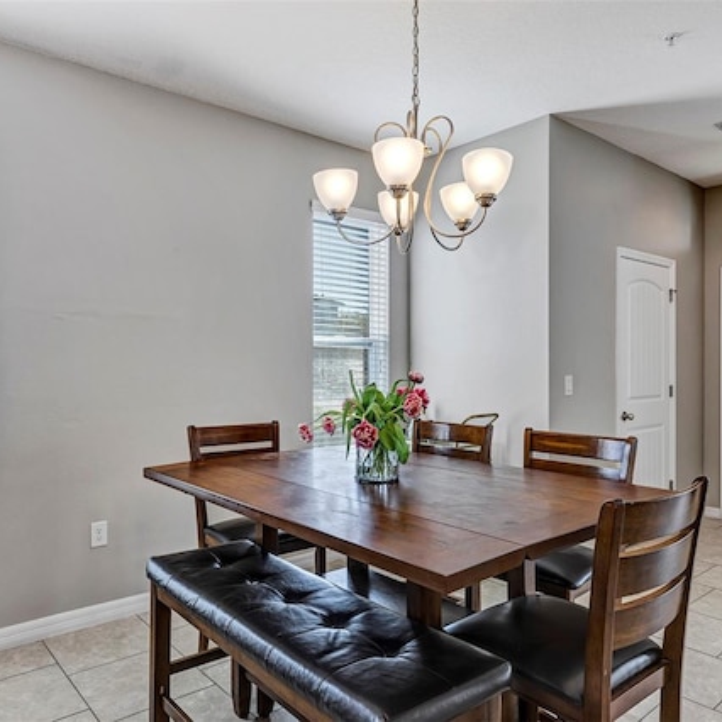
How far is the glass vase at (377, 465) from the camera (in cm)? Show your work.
Opposite edges: (355, 465), (399, 465)
Physical size ≈ 15.3 cm
Apparent size = 399 - 355 = 44 px
Focal length ≈ 610 px
Depth = focal length · physical size / apparent size = 610 · 15.3 / 44 = 212.1 cm
